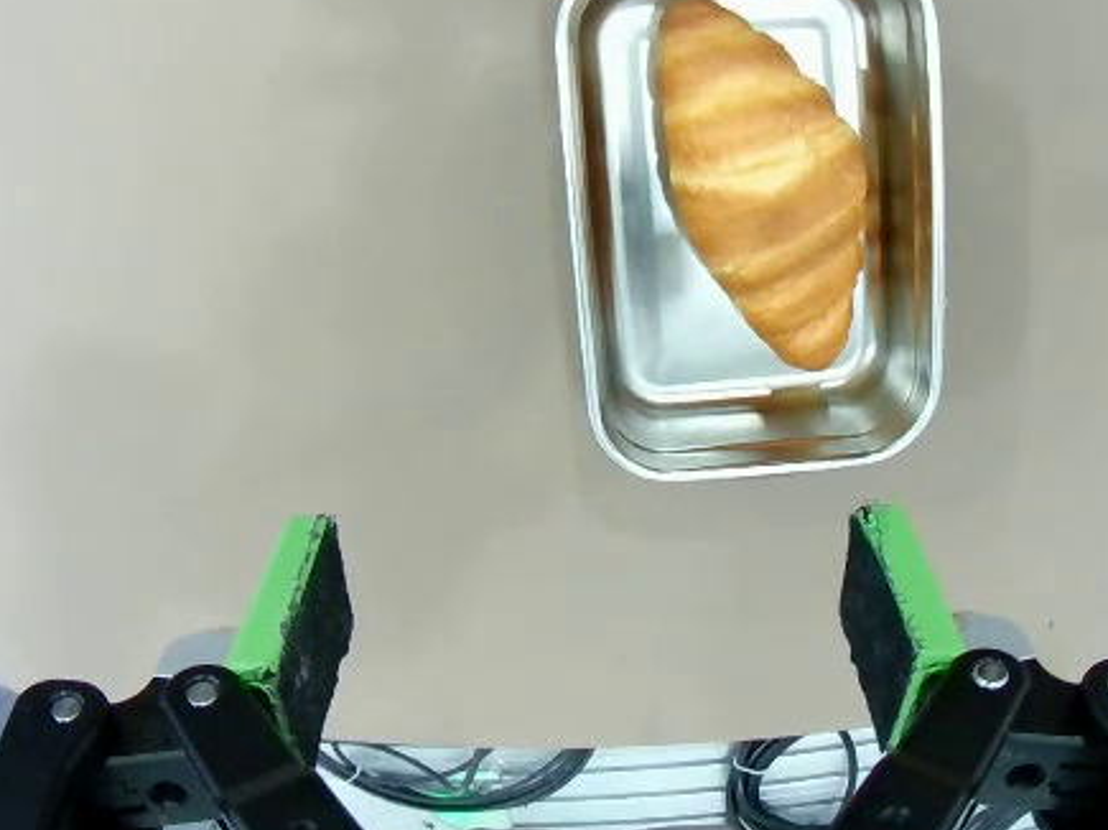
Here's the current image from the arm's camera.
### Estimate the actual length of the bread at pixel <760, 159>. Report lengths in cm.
Approximately 12.6cm

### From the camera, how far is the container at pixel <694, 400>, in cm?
Approximately 37.7cm

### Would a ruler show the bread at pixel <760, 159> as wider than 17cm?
Nope

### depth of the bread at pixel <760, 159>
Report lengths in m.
Approximately 0.306m

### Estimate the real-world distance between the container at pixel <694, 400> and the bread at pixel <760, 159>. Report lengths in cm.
Approximately 11.6cm

